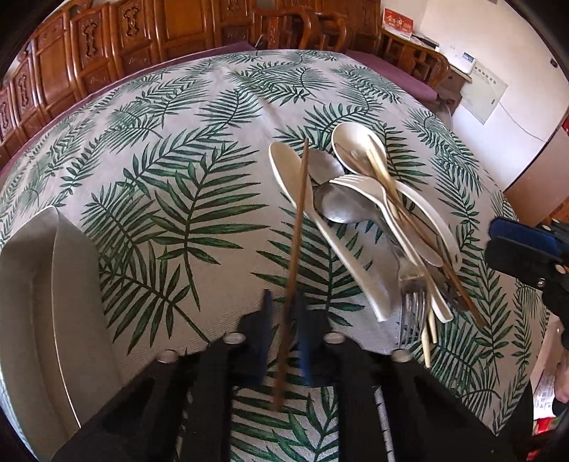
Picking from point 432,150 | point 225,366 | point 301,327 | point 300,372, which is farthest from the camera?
point 432,150

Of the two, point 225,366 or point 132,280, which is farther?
point 132,280

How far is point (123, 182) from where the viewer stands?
162mm

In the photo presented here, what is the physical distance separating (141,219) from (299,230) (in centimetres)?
12.5

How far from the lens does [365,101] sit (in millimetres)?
272

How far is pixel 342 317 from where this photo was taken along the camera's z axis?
0.130 metres

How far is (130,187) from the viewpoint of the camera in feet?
0.522

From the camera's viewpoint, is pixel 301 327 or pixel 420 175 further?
pixel 420 175

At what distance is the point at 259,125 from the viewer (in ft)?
0.687

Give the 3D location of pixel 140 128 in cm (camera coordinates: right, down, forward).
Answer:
(-17.9, -14.1, 20.1)

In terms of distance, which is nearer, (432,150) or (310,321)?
(310,321)

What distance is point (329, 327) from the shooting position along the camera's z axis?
9.0 centimetres

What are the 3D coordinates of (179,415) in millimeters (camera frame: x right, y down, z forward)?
(-34, 57, 48)

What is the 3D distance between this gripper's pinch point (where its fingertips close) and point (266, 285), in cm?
1.4

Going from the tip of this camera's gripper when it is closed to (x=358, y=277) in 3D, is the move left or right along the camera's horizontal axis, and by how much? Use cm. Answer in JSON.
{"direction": "right", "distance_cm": 4.9}

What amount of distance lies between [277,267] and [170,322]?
79 millimetres

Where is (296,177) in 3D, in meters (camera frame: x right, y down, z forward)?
(0.009, -0.050, 0.164)

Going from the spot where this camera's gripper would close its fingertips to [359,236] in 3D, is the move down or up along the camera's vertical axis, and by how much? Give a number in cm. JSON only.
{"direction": "up", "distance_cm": 3.9}

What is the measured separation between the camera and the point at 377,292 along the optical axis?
0.135 metres

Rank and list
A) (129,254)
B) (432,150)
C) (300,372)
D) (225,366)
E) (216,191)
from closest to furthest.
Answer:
(225,366) → (300,372) → (129,254) → (216,191) → (432,150)

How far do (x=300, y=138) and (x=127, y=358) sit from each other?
239 mm

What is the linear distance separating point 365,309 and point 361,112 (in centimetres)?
25.5

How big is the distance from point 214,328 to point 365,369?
0.091 metres

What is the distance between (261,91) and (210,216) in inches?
8.52

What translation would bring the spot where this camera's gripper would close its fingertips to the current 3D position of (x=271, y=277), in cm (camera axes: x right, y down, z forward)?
(-0.8, -1.2, 0.8)

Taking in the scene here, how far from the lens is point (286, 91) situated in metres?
0.256

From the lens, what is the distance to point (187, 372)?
0.065 m
